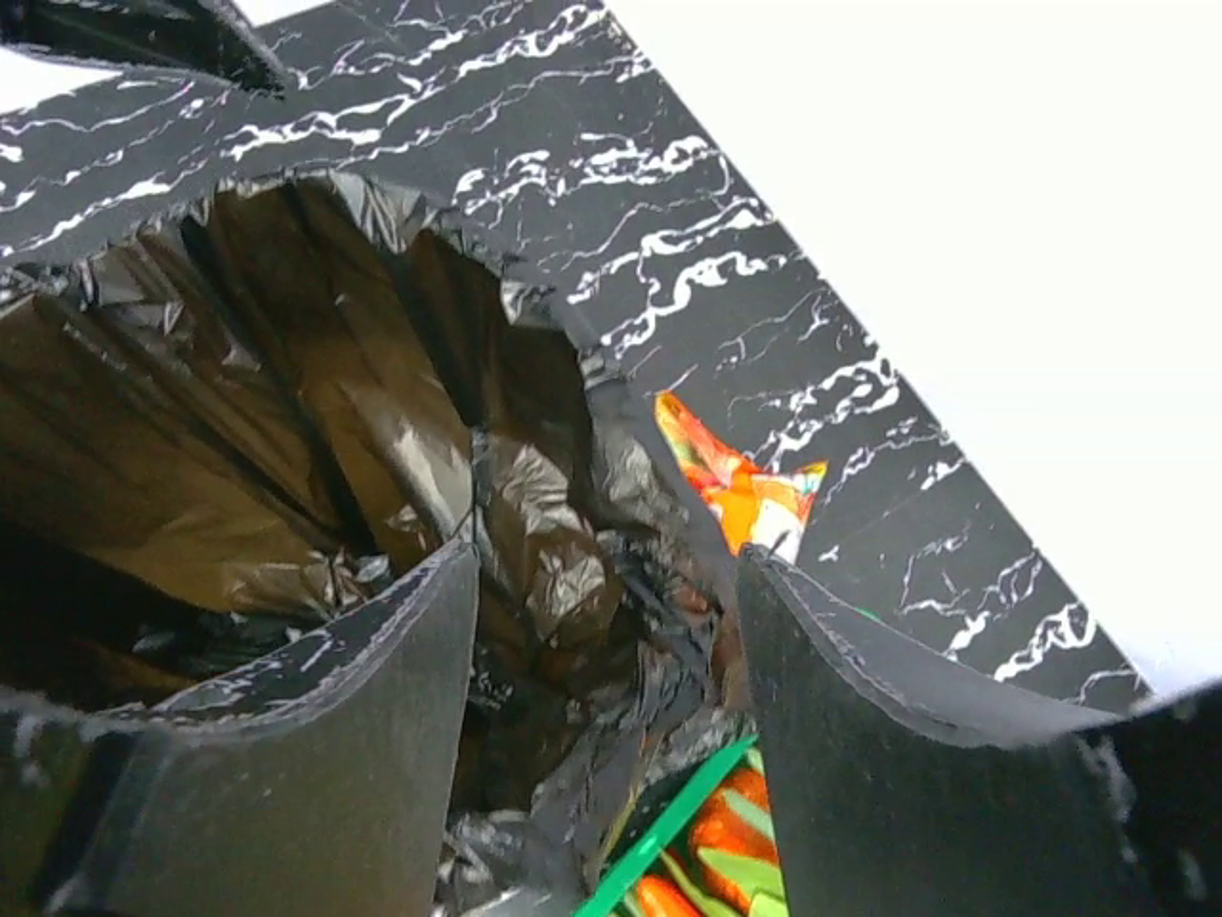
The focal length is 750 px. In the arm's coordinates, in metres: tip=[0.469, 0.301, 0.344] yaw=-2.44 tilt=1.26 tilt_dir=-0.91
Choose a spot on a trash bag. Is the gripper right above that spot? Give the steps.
Trash bag: at (298, 386)
Going straight down, the gripper lands at: (565, 673)
Gap right in the image ~ -0.116 m
Gap up in the image ~ 0.114 m
Image right, in the arm's axes = (cos(yaw), sin(yaw)) = (cos(-2.44), sin(-2.44)) = (-0.764, -0.645)
Image up, in the arm's axes = (-sin(yaw), cos(yaw)) = (0.645, -0.764)
Move = gap right * image right + gap up * image up = -0.116 * (-0.764, -0.645) + 0.114 * (0.645, -0.764) = (0.162, -0.012) m
New position = tip + move = (0.469, 0.301) + (0.162, -0.012) = (0.631, 0.289) m
Length of the move = sqrt(0.162**2 + (-0.012)**2) = 0.162 m
Lined up (within 0.02 m)? 0.162 >= 0.02, so no
